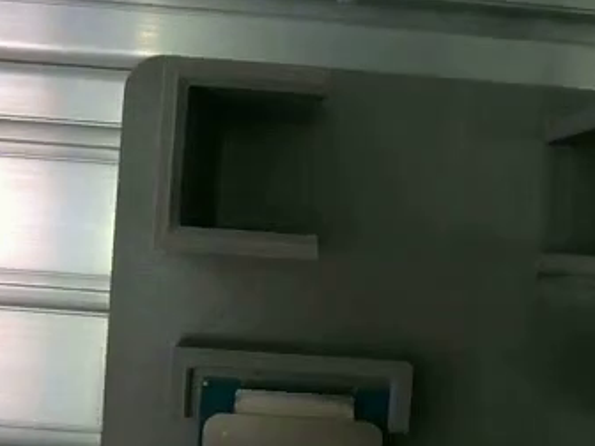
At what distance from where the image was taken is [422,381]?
18.0 cm

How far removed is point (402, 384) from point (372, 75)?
0.08 meters

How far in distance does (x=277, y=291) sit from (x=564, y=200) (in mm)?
77

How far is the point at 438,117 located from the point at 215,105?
58mm

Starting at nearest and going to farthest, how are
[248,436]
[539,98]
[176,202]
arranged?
[176,202]
[248,436]
[539,98]

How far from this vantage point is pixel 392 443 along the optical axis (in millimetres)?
179

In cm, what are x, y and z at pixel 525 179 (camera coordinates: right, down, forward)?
(5.8, -1.1, 18.1)

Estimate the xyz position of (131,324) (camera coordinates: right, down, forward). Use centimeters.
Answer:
(-4.2, 2.6, 17.4)

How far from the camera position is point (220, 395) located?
16.3 centimetres

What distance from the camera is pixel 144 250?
175 mm

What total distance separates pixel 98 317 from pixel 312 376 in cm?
5.8

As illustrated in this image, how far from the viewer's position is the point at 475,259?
0.592 feet

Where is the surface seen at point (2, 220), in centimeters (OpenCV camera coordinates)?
(-7.6, -0.1, 17.7)

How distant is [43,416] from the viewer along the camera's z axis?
179 millimetres

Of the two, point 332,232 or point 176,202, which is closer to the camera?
point 176,202

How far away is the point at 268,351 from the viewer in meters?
0.18

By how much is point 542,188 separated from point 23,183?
5.24 inches

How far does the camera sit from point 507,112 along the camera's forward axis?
7.12 inches

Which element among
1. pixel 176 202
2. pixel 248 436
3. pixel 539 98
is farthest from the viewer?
pixel 539 98

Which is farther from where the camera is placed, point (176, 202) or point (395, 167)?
point (395, 167)

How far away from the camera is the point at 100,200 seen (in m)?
0.18

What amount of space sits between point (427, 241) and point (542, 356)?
42 mm
